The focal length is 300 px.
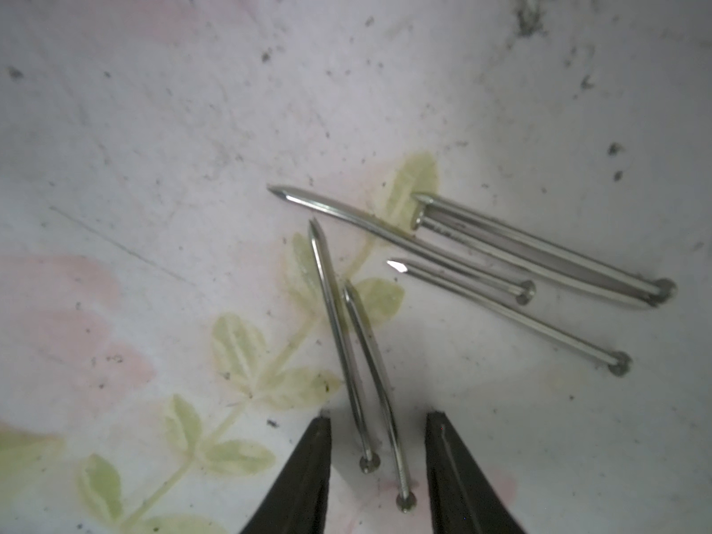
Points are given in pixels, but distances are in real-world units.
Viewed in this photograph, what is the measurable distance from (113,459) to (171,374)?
3.9 cm

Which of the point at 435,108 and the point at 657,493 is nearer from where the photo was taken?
the point at 435,108

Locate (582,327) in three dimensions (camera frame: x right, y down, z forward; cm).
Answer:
(6.8, 1.7, 8.5)

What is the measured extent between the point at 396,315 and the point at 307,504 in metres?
0.047

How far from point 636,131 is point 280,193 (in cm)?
9.3

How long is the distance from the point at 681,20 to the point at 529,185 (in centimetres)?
4.7

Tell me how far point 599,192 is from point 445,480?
8.0 cm

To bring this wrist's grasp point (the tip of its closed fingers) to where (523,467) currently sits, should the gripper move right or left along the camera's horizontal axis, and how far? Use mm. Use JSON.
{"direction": "right", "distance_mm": 50}

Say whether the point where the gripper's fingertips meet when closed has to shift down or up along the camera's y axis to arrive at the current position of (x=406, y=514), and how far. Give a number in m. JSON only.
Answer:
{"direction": "down", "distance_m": 0.033}

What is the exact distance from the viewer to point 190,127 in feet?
0.256

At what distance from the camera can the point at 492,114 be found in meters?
0.072

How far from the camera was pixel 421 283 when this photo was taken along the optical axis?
8.5 cm

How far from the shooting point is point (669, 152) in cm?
7.1

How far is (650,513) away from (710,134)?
0.119 m

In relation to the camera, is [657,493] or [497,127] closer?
[497,127]

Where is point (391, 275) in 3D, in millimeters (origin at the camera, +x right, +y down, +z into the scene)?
(10, 2, 84)

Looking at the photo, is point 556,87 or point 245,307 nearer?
point 556,87

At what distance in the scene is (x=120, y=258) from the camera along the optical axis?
8.8 centimetres

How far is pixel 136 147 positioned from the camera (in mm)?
80

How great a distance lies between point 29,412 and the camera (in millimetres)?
104

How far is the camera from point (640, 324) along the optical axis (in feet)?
0.274

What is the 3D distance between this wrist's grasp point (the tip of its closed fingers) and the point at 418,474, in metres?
0.023

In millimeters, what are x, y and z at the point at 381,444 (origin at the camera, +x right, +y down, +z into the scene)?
(9, 55, 100)

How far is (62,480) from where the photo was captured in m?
0.110

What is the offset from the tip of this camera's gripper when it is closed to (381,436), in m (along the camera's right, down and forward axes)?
(0.001, 0.003, 0.003)
